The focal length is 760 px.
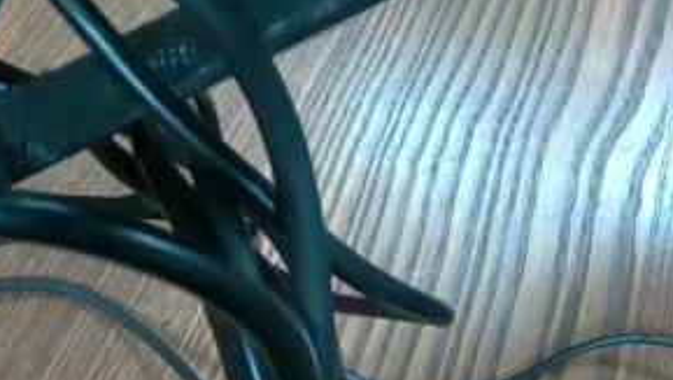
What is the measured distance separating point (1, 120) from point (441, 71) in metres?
0.255

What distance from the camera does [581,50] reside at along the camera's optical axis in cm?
34.1

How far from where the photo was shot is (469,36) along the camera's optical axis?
1.101ft

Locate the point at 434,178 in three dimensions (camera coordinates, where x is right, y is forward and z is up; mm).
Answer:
(38, 300, 5)

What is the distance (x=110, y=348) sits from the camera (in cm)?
25.5

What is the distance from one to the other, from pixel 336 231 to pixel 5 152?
20.1cm

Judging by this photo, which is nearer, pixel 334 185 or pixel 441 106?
pixel 334 185

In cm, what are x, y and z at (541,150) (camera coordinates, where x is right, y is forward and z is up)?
(8.4, 31.4, 1.7)

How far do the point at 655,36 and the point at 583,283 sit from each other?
5.28 inches

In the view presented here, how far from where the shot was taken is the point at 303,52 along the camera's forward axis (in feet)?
1.048

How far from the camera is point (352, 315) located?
269 mm

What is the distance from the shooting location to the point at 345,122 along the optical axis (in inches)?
12.07

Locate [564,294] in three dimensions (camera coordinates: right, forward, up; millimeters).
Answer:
(85, 286, -39)

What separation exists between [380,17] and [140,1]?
105 mm

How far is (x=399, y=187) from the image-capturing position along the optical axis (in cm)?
29.7

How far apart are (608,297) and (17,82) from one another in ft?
0.815

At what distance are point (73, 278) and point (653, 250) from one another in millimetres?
219

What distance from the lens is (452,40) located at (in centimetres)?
33.3

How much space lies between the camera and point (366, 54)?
0.323 metres

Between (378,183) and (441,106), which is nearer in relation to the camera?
(378,183)
